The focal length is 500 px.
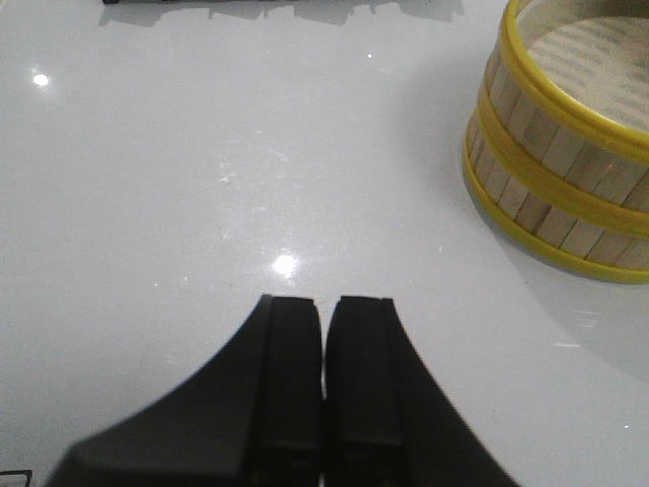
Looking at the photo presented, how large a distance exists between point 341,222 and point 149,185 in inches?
6.47

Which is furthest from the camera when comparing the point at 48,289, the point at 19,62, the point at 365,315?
the point at 19,62

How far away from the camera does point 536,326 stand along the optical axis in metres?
0.341

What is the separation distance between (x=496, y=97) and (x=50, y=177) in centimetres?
36.3

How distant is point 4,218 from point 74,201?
0.175ft

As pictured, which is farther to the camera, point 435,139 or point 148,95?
point 148,95

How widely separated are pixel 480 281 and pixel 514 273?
27 millimetres

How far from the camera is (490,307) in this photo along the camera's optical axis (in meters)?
0.349

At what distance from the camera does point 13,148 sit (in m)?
0.445

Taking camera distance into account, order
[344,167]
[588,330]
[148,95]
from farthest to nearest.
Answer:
1. [148,95]
2. [344,167]
3. [588,330]

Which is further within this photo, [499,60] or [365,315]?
[499,60]

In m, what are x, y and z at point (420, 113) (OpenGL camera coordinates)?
(0.089, 0.101, -0.467)

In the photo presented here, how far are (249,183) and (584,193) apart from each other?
0.816 ft

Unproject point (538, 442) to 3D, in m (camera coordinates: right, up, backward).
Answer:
(0.126, -0.131, -0.297)

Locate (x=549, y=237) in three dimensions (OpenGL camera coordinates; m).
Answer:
(0.159, -0.012, -0.356)

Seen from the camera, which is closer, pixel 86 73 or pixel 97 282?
pixel 97 282

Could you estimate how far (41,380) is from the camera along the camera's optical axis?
0.321 meters

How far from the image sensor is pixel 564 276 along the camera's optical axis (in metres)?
0.363

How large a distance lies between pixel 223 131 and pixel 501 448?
333 millimetres

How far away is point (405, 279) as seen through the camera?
0.363m

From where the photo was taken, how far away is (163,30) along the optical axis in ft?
1.798

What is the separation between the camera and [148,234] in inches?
15.24

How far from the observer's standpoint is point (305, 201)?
1.331 ft
